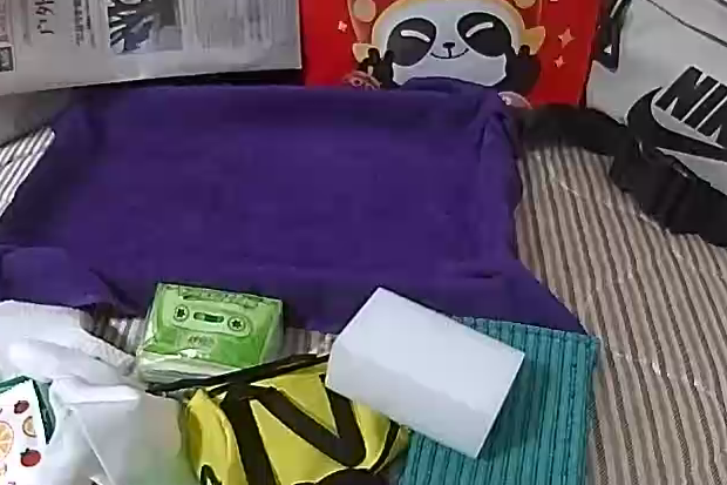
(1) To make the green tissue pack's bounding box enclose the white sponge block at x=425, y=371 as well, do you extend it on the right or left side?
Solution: right
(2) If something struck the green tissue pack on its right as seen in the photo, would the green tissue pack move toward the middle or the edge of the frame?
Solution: the edge
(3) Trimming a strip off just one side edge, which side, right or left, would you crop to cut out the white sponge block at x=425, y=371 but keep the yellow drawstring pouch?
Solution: right
